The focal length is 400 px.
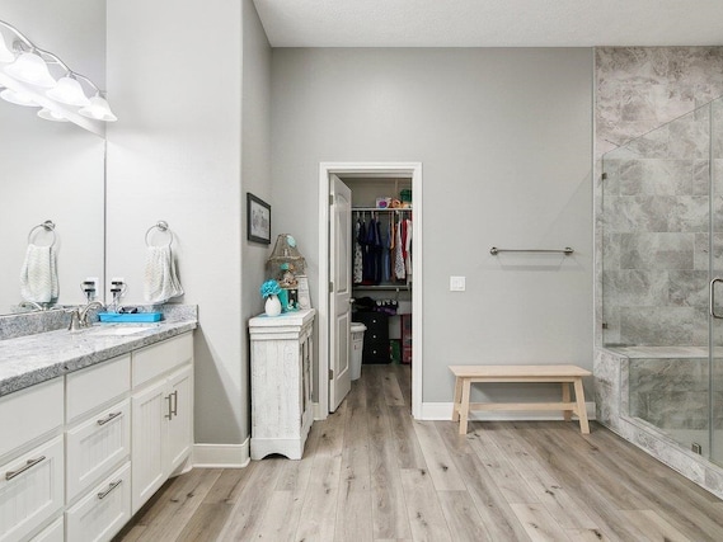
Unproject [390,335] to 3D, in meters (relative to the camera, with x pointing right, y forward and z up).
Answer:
(0.40, 5.42, -0.89)

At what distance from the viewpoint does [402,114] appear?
3.22 meters

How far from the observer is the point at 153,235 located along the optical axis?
2.47 meters

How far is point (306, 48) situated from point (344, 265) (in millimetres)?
1873

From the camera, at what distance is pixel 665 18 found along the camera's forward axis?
9.35ft

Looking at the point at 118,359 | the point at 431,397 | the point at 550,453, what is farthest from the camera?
the point at 431,397

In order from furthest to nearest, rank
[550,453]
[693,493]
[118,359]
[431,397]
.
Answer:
[431,397], [550,453], [693,493], [118,359]

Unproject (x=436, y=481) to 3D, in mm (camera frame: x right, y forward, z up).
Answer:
(424, 2239, -1192)

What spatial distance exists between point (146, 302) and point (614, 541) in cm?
267

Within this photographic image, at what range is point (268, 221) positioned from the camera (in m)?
3.10

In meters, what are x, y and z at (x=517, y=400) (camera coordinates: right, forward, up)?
(1.26, 3.19, -1.05)

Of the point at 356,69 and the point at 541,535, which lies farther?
the point at 356,69

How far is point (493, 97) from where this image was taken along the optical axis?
3.23 meters

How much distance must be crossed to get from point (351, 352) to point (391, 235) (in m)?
1.60

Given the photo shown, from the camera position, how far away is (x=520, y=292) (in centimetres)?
323

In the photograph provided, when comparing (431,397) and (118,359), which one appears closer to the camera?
(118,359)

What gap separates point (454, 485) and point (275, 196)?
240 cm

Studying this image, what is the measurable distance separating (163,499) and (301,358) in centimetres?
105

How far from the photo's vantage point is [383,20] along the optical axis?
287 centimetres

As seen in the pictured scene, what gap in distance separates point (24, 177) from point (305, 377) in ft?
6.32

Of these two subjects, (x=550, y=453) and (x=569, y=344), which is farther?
(x=569, y=344)

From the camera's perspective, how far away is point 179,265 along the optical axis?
8.05ft

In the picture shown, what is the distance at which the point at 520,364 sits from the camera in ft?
10.5
